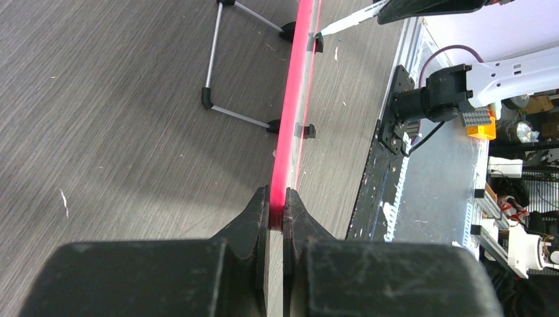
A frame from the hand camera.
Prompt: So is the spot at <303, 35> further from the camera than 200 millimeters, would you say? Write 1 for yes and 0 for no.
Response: 0

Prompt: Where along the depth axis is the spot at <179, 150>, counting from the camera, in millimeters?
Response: The depth is 317 millimeters.

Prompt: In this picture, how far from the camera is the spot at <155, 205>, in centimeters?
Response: Somewhere near 29.7 centimeters.

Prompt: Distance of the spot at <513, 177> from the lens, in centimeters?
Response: I'd say 314.8 centimeters.

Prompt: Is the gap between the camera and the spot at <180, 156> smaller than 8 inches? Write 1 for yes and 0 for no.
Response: 0

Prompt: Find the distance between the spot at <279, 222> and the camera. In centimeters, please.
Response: It's 9.6 centimeters away.

